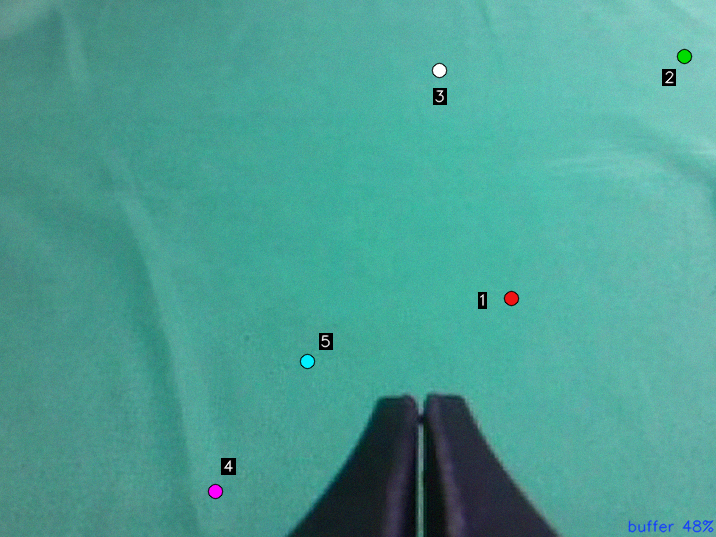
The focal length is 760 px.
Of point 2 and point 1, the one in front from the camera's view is point 1.
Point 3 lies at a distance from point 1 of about 20 centimeters.
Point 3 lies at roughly 46 centimeters from the camera.
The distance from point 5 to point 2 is 31 centimeters.
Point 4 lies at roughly 27 centimeters from the camera.
